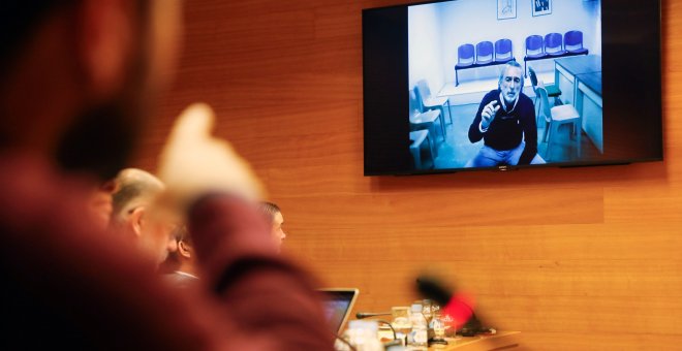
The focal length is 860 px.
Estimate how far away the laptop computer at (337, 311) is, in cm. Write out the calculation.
Edge pixels: (339, 288), (339, 334)
True span ~ 19.0 cm
Span in the image = 334 - 288 = 46 px
Distance = focal length * true span / span in the image = 860 * 19.0 / 46 = 355.2 cm
